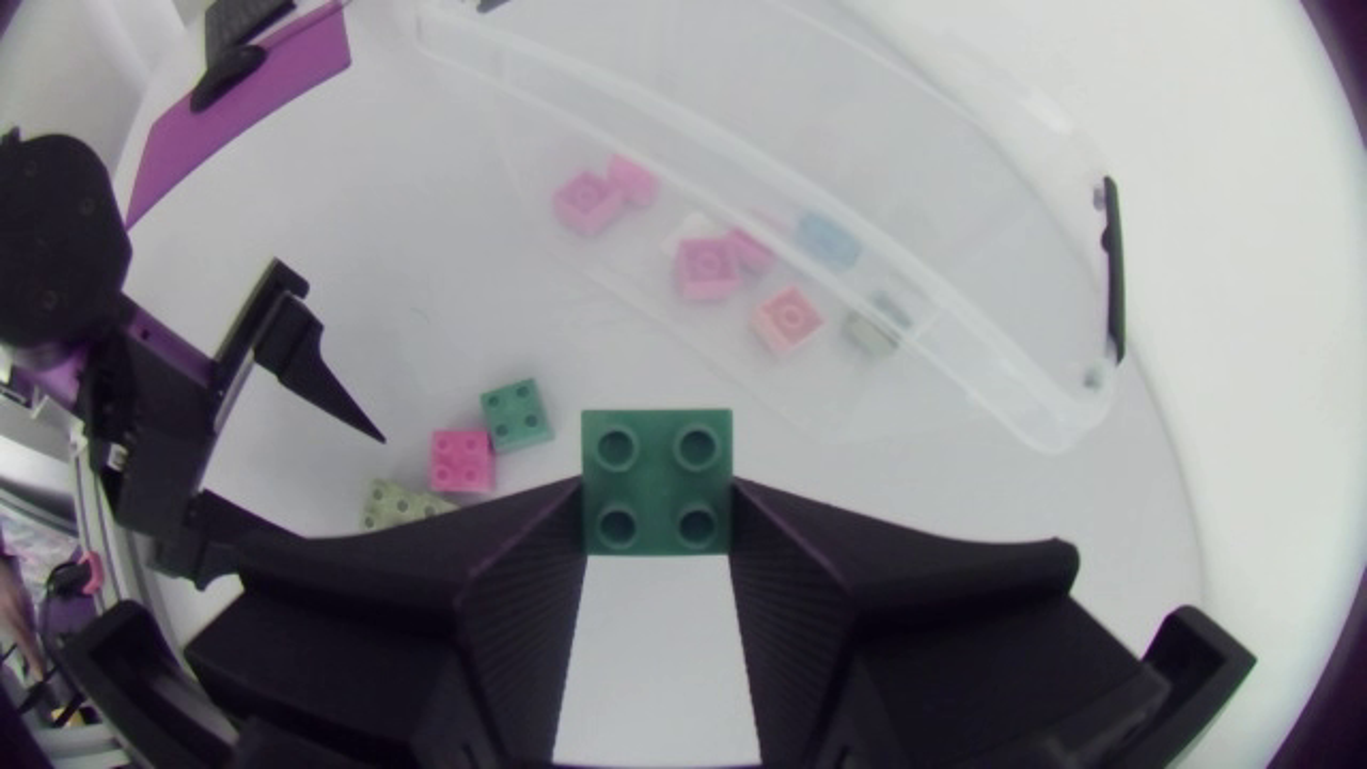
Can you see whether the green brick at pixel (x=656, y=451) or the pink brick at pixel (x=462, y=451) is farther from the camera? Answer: It would be the pink brick.
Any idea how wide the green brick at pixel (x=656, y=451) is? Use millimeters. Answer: Roughly 29 mm.
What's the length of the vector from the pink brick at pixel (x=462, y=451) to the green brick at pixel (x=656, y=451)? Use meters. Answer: It comes to 0.172 m.
